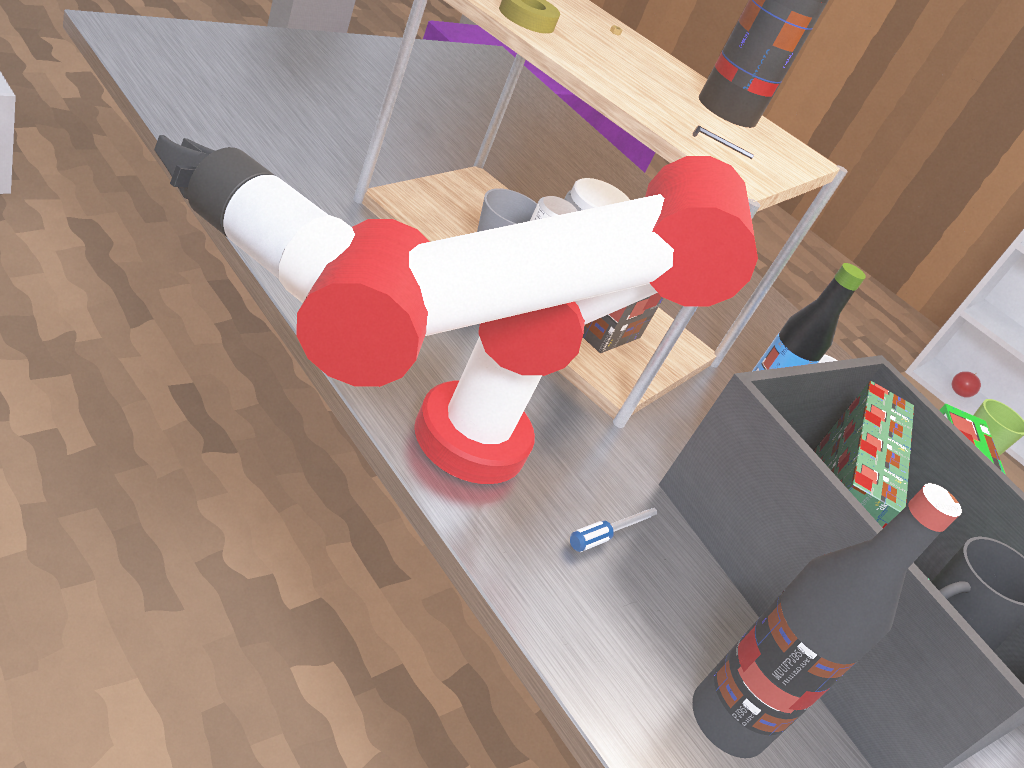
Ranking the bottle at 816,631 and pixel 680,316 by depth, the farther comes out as pixel 680,316.
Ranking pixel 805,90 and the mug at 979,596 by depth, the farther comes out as pixel 805,90.
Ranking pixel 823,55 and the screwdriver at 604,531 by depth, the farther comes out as pixel 823,55.
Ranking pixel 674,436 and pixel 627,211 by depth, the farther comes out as pixel 674,436.
